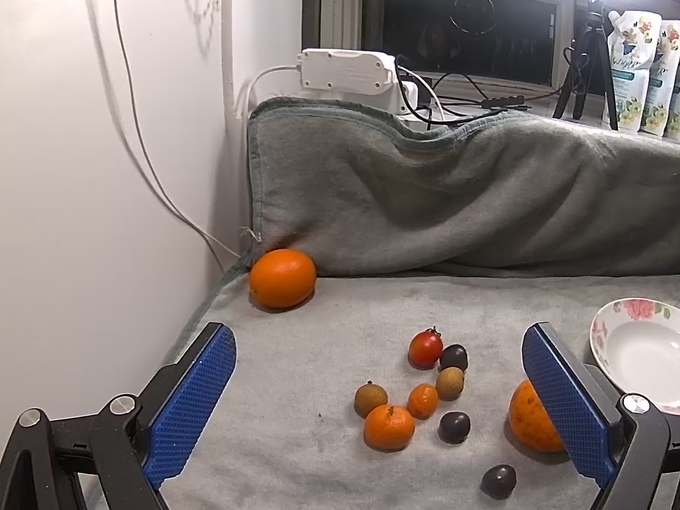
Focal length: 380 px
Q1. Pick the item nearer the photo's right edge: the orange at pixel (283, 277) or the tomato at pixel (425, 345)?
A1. the tomato

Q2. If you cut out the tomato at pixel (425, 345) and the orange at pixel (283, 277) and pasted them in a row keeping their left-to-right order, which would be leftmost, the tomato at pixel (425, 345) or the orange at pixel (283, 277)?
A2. the orange

